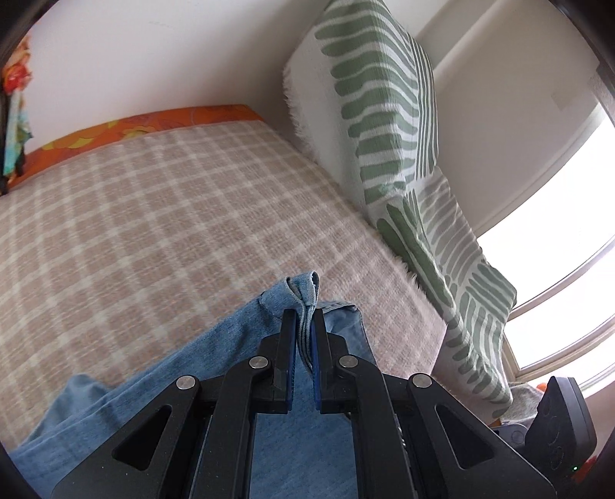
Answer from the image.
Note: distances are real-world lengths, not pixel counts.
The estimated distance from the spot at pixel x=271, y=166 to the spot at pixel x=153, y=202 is 191 mm.
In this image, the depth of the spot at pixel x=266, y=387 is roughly 71 mm.
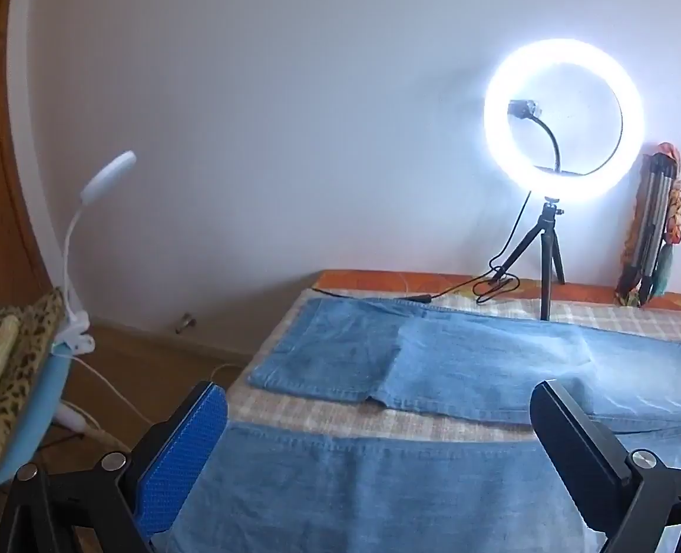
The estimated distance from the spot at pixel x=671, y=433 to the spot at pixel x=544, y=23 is 646 mm.
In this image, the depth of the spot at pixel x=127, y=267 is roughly 955 mm.
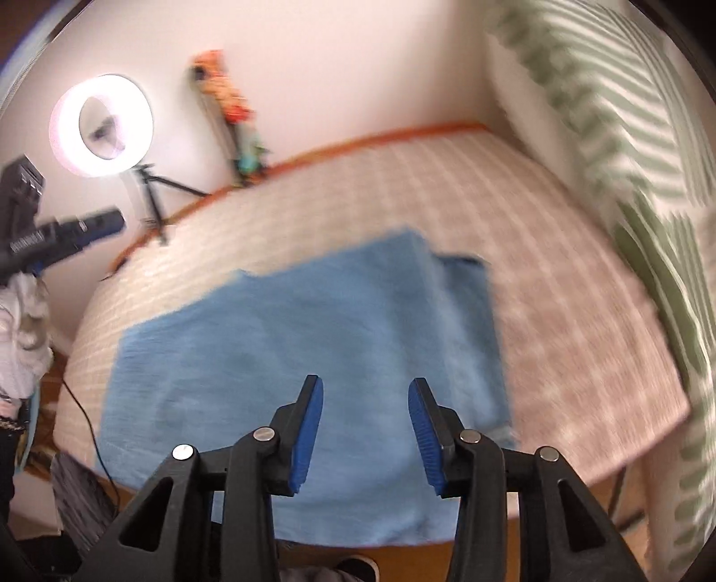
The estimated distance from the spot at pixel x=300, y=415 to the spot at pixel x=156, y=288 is 495 mm.
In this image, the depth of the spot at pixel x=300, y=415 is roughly 84 mm.
